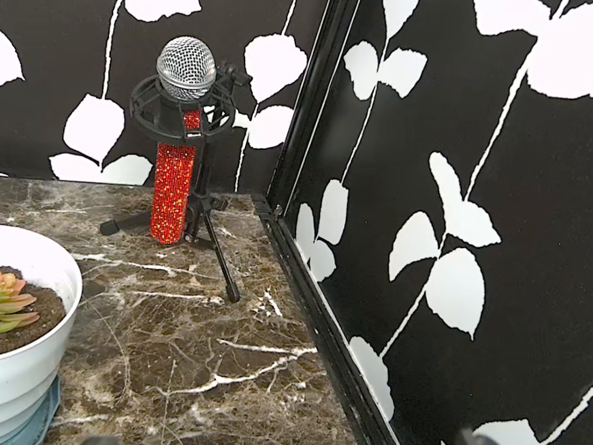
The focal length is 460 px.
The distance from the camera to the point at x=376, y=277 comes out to 589 millimetres.
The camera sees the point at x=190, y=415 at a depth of 430 millimetres.
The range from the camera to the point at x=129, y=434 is 397 millimetres.
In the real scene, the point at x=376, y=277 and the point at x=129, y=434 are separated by 326 millimetres, point to point.
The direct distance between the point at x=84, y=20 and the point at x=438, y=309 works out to 520 millimetres.
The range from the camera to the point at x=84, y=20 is 541 millimetres.
